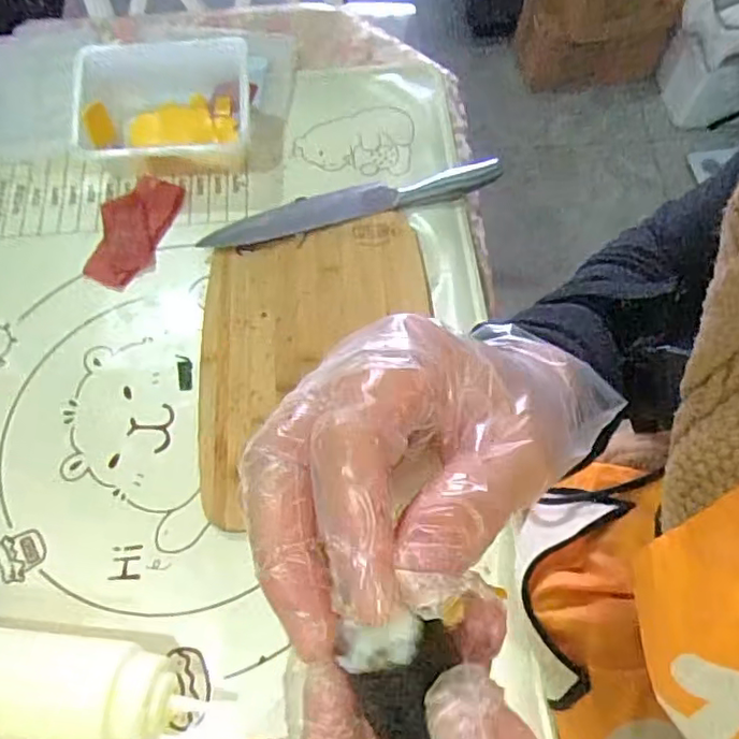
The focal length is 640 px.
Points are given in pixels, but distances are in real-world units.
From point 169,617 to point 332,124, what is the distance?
1.562 ft

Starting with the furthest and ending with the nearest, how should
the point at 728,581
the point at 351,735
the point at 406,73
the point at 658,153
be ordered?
the point at 658,153, the point at 406,73, the point at 728,581, the point at 351,735

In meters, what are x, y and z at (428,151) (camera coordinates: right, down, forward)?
(0.058, -0.214, 0.628)

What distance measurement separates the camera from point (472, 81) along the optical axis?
168.8 centimetres

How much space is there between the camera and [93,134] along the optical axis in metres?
0.603

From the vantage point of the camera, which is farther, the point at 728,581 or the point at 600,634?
the point at 600,634

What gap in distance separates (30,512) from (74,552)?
0.160 ft

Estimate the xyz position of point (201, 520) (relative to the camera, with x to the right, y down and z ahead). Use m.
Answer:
(-0.130, 0.117, 0.494)

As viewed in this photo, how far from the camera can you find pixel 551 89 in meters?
1.748

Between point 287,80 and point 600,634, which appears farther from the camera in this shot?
point 287,80

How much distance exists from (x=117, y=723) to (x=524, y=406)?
371 mm

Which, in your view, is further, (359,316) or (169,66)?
(169,66)

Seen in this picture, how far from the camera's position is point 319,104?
0.652 metres

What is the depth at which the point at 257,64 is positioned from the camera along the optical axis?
2.175ft

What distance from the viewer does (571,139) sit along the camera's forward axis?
5.515 feet

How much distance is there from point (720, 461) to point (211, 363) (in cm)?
41.6

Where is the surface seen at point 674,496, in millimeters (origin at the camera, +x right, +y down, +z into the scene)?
(112, 47, 235)

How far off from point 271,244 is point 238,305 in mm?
68

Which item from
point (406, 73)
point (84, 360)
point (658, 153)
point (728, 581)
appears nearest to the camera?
point (728, 581)

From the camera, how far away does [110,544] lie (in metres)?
0.489

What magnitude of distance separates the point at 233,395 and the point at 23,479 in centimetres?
17.7

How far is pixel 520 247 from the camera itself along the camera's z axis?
1.572m

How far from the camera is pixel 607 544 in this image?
0.362m
